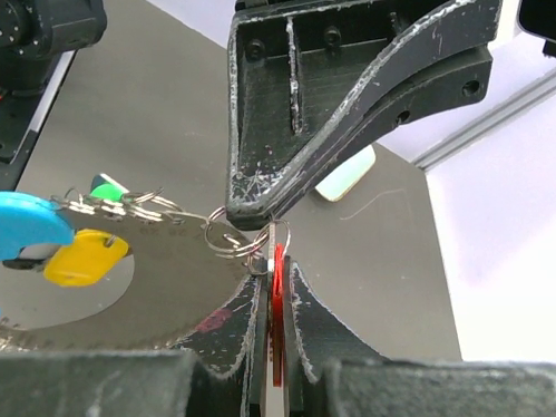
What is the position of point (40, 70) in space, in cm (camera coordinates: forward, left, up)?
(43.1, 23.3, 13.5)

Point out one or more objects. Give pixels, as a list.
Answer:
- small split ring [225,238]

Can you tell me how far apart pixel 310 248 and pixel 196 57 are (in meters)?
0.33

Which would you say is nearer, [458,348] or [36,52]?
[36,52]

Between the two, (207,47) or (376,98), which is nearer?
(376,98)

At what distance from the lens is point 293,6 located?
0.545 ft

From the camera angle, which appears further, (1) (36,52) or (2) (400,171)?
(2) (400,171)

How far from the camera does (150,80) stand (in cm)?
58.0

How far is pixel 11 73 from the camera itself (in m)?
0.41

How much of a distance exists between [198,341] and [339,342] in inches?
1.03

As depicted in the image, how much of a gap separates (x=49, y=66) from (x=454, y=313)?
730mm

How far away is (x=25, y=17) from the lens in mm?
353

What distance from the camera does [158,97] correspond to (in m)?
0.57

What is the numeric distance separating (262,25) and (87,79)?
16.66 inches

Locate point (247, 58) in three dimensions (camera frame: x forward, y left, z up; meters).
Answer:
(0.175, 0.012, 0.060)

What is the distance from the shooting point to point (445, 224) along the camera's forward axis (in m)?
0.90

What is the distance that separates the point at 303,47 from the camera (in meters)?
0.17

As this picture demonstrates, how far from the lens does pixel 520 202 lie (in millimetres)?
780
